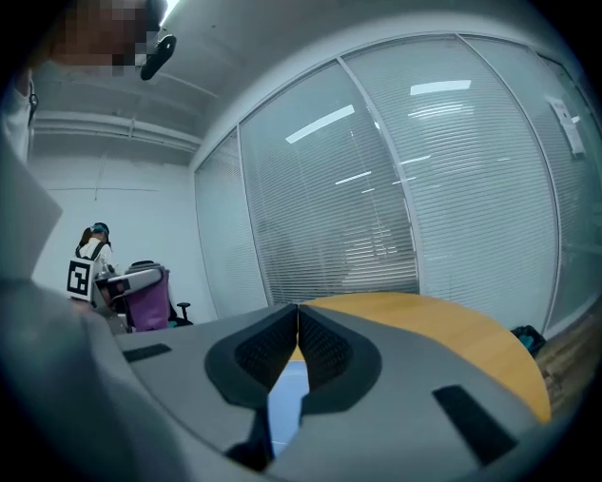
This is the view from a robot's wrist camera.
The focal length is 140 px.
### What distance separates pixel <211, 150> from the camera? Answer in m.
Approximately 1.39 m.

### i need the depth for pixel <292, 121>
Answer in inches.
About 34 in from the camera.

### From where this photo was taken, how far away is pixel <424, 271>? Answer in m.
0.59 m from the camera.

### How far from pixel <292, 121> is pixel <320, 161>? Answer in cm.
Around 43 cm.

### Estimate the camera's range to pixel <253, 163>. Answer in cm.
About 109 cm.

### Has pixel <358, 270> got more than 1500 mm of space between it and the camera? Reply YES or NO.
NO

